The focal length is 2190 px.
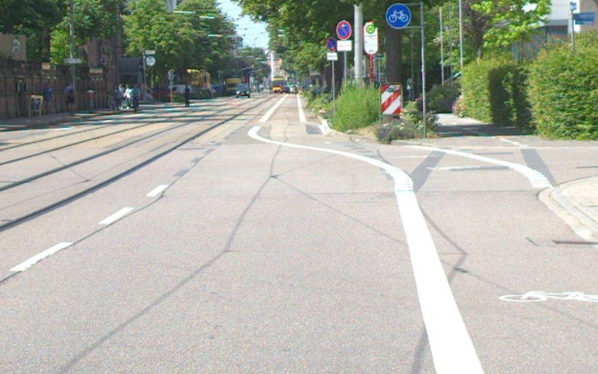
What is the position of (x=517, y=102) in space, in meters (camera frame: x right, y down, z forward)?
(6.41, -2.47, 64.19)

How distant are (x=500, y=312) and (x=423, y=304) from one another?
774mm

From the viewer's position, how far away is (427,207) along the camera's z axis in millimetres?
27097

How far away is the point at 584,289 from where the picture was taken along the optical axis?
1685 centimetres

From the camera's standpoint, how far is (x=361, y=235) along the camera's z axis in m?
22.5

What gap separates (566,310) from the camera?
15154mm

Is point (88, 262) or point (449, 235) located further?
point (449, 235)

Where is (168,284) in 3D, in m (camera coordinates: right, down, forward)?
(-1.03, 0.76, 17.32)

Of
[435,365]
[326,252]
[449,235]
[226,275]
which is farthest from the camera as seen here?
[449,235]

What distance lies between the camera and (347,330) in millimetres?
13975

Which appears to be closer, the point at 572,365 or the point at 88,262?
the point at 572,365

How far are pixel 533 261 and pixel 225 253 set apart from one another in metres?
2.82

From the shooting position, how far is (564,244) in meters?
21.5

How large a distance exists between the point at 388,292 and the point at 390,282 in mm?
1012

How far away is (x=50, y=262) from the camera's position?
19.0 m

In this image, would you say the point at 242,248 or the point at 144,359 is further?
the point at 242,248

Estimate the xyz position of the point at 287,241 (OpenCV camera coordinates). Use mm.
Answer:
(-110, 535, 21611)

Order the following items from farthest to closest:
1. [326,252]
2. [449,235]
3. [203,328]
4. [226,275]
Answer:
[449,235] > [326,252] > [226,275] > [203,328]

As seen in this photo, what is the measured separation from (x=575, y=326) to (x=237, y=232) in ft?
29.5

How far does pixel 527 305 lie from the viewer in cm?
1572

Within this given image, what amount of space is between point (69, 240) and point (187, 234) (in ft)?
4.76

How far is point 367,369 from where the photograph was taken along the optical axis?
39.0ft

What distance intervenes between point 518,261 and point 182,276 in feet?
11.2
